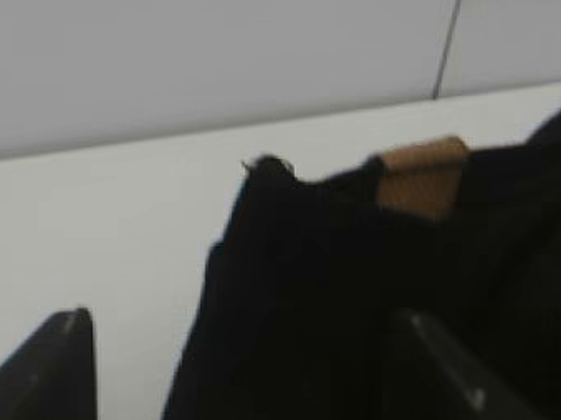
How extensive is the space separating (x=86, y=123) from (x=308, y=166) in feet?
0.500

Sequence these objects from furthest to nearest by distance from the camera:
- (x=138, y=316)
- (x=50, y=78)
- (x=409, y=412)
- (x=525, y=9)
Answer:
(x=525, y=9) > (x=50, y=78) > (x=138, y=316) > (x=409, y=412)

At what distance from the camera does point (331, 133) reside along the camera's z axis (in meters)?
0.581

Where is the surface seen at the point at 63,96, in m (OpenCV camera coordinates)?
(-0.142, -0.074, 0.521)

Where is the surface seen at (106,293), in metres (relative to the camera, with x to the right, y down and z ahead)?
(-0.088, 0.042, 0.412)

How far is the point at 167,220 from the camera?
1.544 ft

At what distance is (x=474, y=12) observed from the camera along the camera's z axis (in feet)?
2.127

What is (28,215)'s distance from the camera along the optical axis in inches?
18.10

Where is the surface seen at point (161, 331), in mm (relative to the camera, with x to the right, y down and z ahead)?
(-58, 59, 394)

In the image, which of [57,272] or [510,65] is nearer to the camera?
[57,272]

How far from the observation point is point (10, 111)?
510mm

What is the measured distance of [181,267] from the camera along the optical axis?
17.16 inches

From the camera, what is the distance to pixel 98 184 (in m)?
0.493

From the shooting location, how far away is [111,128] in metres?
0.550

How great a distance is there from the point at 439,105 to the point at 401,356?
1.791 feet

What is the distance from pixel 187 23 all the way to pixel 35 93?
0.111 m

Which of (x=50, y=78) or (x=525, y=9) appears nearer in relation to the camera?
(x=50, y=78)

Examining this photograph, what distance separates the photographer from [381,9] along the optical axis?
0.604 metres

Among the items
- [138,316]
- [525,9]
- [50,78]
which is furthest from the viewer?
[525,9]

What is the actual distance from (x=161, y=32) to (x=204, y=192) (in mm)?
116

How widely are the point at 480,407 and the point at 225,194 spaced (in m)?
0.412
